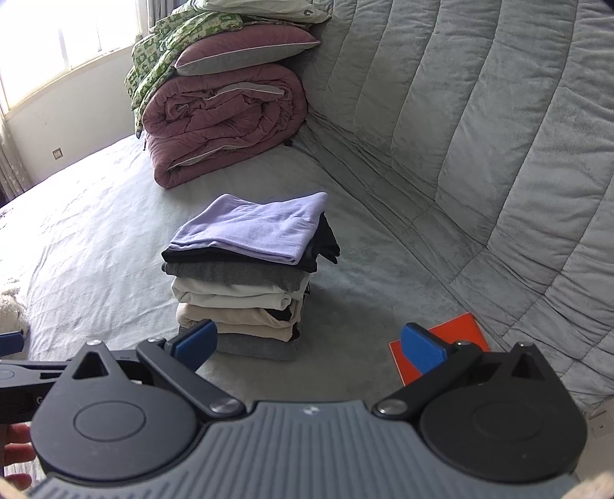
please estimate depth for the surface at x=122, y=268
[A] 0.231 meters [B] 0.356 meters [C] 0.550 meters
C
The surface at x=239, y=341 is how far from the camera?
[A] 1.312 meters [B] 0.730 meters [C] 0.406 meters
C
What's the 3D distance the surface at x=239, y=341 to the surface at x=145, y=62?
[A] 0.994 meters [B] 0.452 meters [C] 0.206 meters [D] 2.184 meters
A
